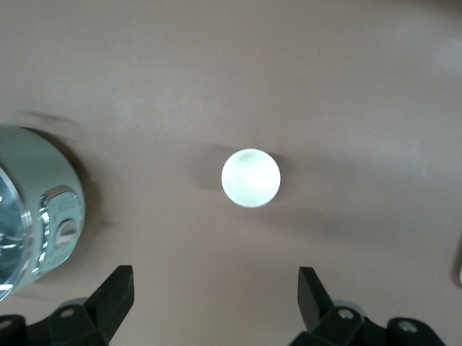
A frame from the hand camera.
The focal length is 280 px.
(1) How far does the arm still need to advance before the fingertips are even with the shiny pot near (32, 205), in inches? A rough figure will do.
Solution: Roughly 7 inches.
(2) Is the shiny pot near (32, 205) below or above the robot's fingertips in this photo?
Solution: The shiny pot near (32, 205) appears above the robot's fingertips in the photo.
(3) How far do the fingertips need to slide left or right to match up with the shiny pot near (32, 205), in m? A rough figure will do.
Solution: I'd say 0.23 metres left.
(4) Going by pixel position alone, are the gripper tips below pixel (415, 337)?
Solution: No.
